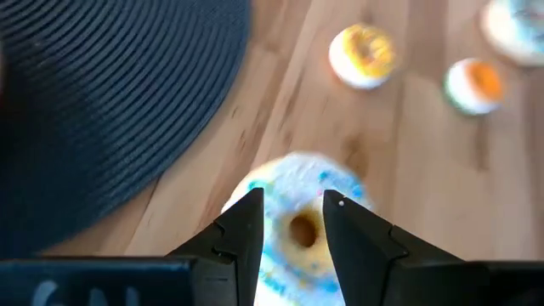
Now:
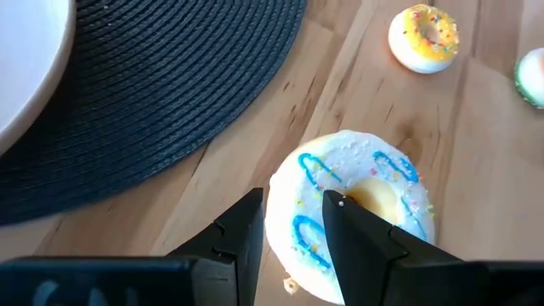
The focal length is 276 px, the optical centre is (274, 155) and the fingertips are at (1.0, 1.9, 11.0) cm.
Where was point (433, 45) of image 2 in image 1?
[372, 62]
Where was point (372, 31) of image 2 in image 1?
[315, 52]
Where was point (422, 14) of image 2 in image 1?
[357, 36]
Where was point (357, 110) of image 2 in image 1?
[305, 129]
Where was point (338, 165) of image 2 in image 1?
[286, 190]
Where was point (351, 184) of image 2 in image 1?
[299, 208]
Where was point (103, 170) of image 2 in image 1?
[46, 218]
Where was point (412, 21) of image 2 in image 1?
[350, 42]
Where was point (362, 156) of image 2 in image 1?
[308, 179]
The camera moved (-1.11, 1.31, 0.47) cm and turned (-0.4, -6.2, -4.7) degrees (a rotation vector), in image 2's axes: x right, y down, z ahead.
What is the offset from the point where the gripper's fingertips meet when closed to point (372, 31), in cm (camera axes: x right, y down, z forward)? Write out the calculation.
Same point in image 1: (315, 52)
Lens distortion: small
With the camera's turn undone = (315, 52) rotated by (0.4, 6.2, 4.7) degrees = (355, 52)
Parallax in y = 52 - 31 = 21 px
Pixels from centre = 52 - 155 = -103 px
Depth = (focal length * move down - pixels from centre * move ahead) / parallax = (276 * 1.31 - (-103) * 0.47) / 21 = (361.56 - (-48.41)) / 21 = 409.97 / 21 = 19.5 cm
Right of the camera = (x - centre x) * depth / focal length = (372 - 274) * 19.5 / 276 = 6.9 cm
Down from the camera = (y - centre y) * depth / focal length = (31 - 155) * 19.5 / 276 = -8.8 cm
From the fingertips = (right, down, depth) - fingertips = (6.9, -8.8, 19.5) - (1.0, 1.9, 11.0) = (5.9, -10.7, 8.5) cm
Between the fingers? no
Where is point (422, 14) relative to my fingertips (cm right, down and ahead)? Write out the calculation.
Same point in image 1: (357, 36)
Lens distortion: small
With the camera's turn undone = (357, 36) rotated by (0.4, 6.2, 4.7) degrees = (401, 37)
Parallax in y = 37 - 14 = 23 px
Pixels from centre = 37 - 155 = -118 px
Depth = (focal length * move down - pixels from centre * move ahead) / parallax = (276 * 1.31 - (-118) * 0.47) / 23 = (361.56 - (-55.46)) / 23 = 417.02 / 23 = 18.1 cm
Right of the camera: about 9.8 cm
Down from the camera: about -9.3 cm
From the fingertips = (right, down, depth) - fingertips = (9.8, -9.3, 18.1) - (1.0, 1.9, 11.0) = (8.8, -11.2, 7.1) cm
Between the fingers? no
